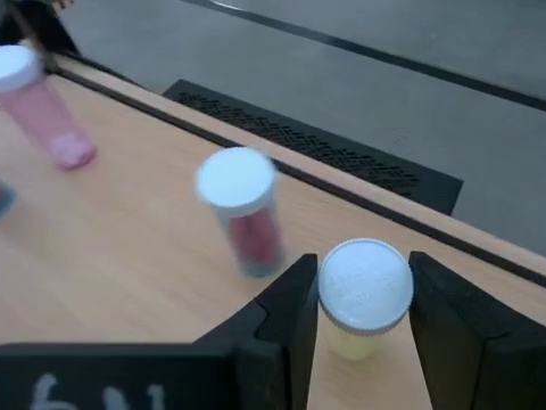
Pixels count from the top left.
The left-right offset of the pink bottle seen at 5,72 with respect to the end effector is 0.156m left.
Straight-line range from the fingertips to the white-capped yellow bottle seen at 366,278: 0.012m.
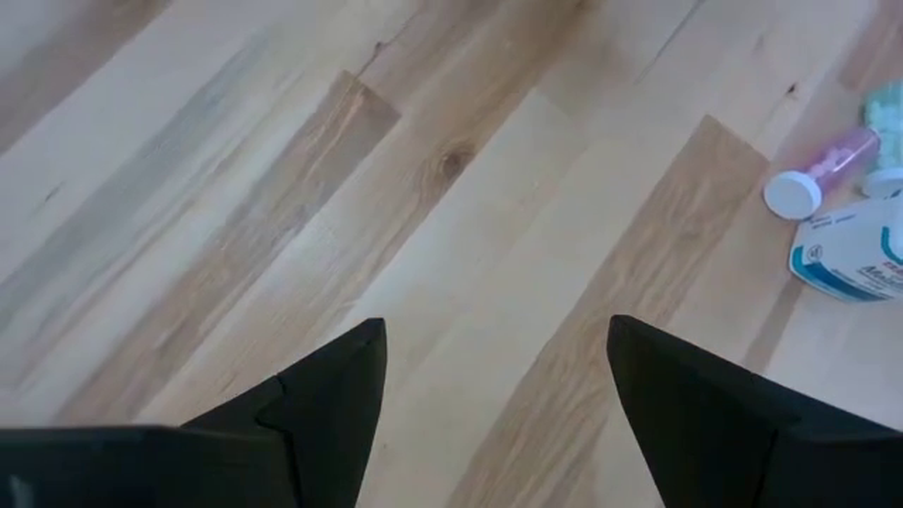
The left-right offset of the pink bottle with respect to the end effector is 0.172m right.
